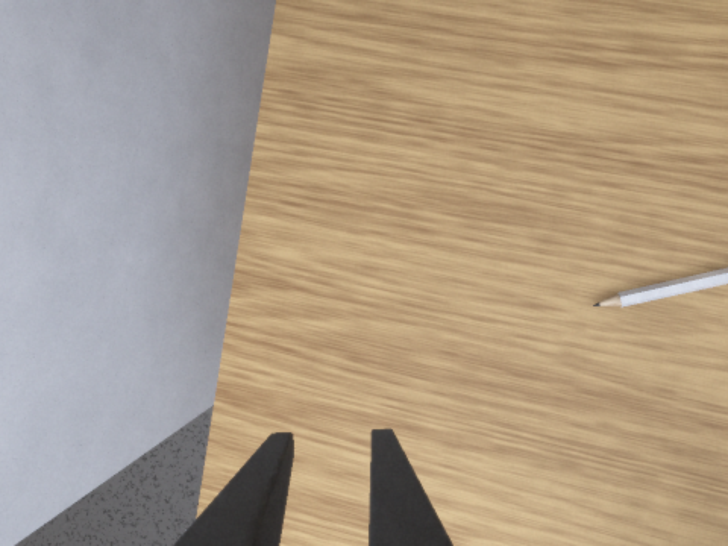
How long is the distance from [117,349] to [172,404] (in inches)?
7.45

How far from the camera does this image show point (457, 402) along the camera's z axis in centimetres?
37.2

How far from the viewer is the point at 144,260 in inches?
28.41

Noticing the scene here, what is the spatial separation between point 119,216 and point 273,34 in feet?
1.179

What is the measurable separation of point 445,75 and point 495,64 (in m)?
0.029

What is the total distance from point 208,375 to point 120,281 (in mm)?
328

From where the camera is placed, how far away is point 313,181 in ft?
1.236

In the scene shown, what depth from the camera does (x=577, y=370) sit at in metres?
0.357

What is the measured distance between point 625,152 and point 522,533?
23.5cm

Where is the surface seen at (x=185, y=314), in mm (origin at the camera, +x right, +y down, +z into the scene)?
(-247, 58, 852)

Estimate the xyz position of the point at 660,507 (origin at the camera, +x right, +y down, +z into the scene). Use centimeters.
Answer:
(17.5, 13.8, 35.5)

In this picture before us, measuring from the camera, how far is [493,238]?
0.359m

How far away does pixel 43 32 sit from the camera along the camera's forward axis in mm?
505

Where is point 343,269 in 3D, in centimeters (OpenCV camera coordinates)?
(-1.3, -0.2, 37.8)

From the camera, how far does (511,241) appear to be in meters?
0.357

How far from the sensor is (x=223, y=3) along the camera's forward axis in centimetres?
79.5

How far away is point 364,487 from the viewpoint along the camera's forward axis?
0.389m
